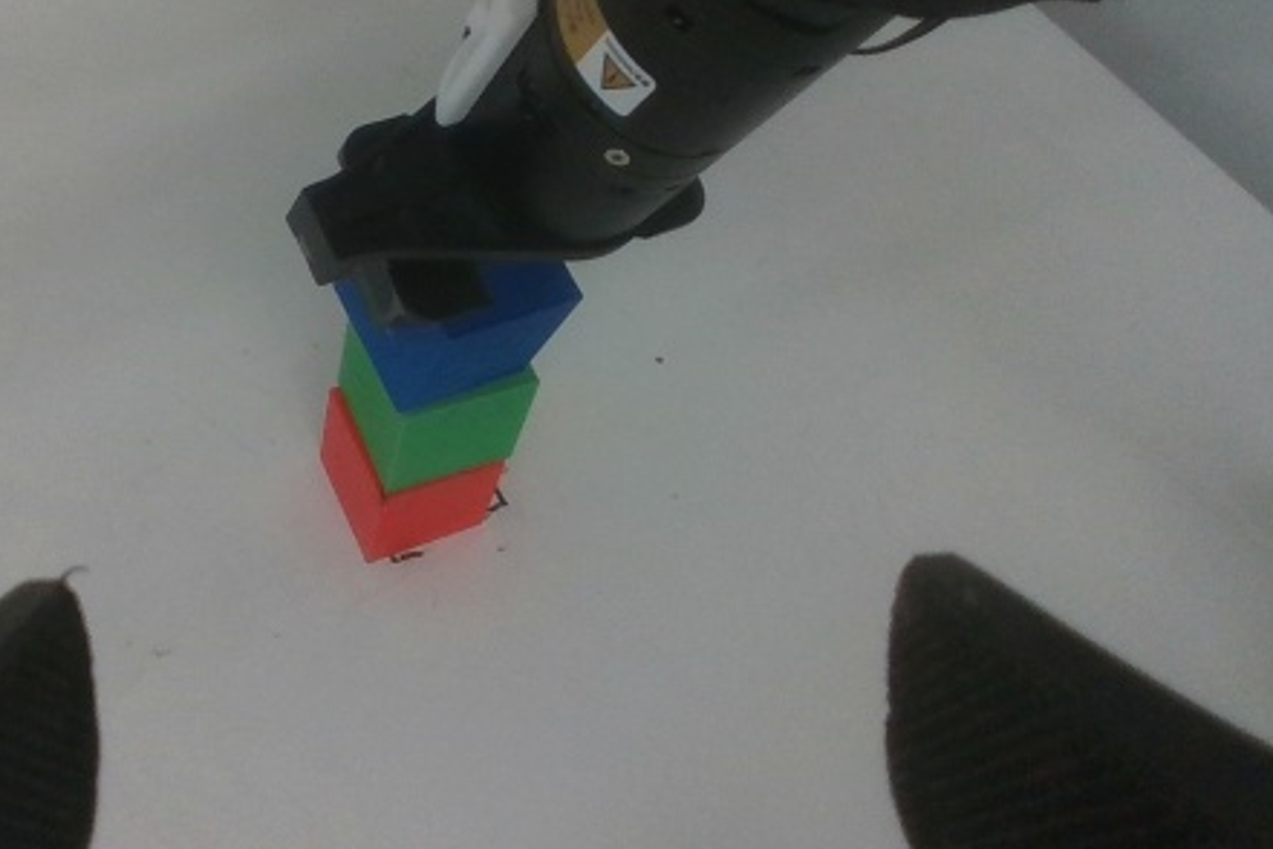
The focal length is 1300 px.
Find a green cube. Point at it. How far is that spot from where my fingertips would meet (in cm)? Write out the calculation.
Where the fingertips would meet: pixel (502, 650), depth ≈ 11.9 cm
Green cube: pixel (443, 440), depth ≈ 43.1 cm
Forward = object depth - fingertip depth = 43.1 - 11.9 = 31.2 cm
Right of the fingertips ≈ -1.0 cm
Down from the fingertips ≈ 0.6 cm
Straight-line distance = √(forward² + right² + down²) = √(31.2² + (-1.0)² + 0.6²) = 31.2 cm
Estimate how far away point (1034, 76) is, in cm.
69.7
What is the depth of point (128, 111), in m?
0.605
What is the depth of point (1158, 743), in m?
0.083
